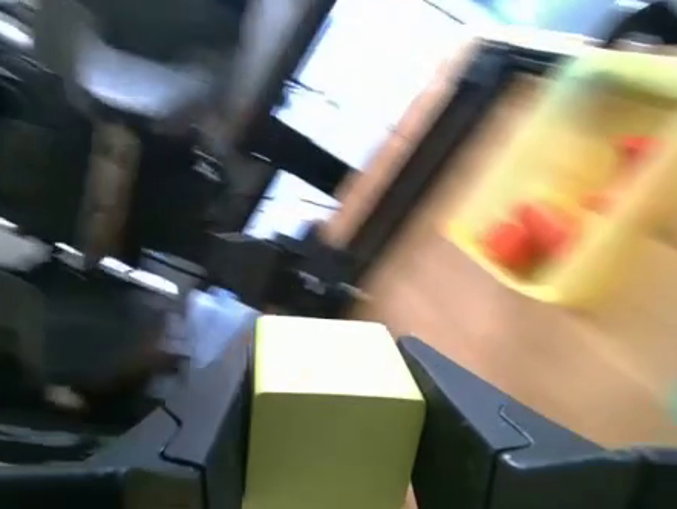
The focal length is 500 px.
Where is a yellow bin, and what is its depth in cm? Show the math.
Pixel: (622, 94)
Edge pixels: (532, 117), (663, 215)
Apparent size = √((663 − 532)² + (215 − 117)²) = 164 px
Physical size ≈ 13.4 cm
Distance = focal length × physical size / apparent size = 500 × 13.4 / 164 = 40.9 cm
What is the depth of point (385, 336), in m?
0.10
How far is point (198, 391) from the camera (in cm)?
8.0
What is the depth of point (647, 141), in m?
0.40
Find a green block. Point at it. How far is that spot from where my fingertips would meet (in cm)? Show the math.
Where the fingertips would meet: at (322, 363), depth ≈ 10.9 cm
Green block: at (336, 411), depth ≈ 8.2 cm
Ahead = object depth − fingertip depth = 8.2 − 10.9 = -2.7 cm
Right of the fingertips ≈ 0.0 cm
Down from the fingertips ≈ 0.3 cm
Distance = √(ahead² + right² + down²) = √((-2.7)² + 0.0² + 0.3²) = 2.7 cm
